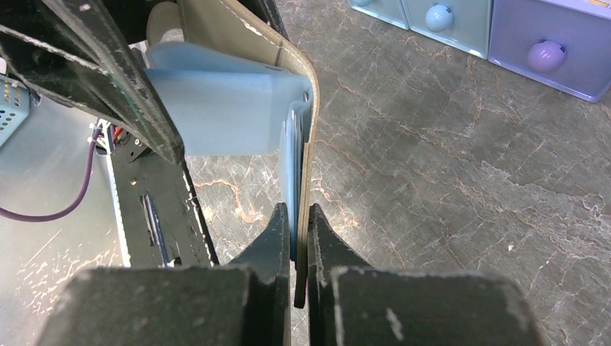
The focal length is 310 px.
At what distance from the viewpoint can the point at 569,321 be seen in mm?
181

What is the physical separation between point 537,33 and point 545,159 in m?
0.08

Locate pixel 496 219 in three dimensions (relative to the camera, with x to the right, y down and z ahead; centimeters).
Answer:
(13.1, 3.1, 21.1)

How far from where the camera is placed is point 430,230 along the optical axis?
0.750 ft

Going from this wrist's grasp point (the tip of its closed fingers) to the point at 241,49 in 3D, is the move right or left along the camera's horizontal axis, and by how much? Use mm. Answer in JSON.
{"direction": "left", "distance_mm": 25}

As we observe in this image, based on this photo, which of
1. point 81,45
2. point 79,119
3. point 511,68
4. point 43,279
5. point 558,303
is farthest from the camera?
point 79,119

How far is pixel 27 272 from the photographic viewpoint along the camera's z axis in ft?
1.59

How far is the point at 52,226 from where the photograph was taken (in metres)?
0.48

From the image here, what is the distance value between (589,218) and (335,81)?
0.22 meters

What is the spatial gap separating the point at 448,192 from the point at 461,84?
3.45 inches

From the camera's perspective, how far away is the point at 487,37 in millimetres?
214

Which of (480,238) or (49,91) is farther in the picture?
(480,238)

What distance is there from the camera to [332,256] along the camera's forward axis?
0.09 meters

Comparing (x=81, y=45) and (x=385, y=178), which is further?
(x=385, y=178)

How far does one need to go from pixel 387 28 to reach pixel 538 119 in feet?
0.49

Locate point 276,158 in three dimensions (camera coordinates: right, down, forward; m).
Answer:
(-0.028, -0.016, 0.312)

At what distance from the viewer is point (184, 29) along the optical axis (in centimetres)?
14.8

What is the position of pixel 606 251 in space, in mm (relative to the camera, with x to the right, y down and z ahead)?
(177, 45, 181)

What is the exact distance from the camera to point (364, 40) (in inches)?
11.77

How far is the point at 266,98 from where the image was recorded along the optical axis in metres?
0.12

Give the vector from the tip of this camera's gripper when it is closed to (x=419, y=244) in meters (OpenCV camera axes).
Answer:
(0.087, 0.035, 0.080)

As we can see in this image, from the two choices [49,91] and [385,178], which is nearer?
[49,91]

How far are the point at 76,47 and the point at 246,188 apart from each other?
0.719ft

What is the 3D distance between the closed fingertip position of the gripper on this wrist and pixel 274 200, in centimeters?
15.4

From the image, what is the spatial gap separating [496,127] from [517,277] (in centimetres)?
10.4

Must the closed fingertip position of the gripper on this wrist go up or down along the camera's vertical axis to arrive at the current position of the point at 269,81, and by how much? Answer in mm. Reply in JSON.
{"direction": "up", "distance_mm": 52}

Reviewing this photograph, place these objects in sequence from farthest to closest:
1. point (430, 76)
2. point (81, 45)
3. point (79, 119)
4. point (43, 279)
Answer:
point (79, 119)
point (43, 279)
point (430, 76)
point (81, 45)
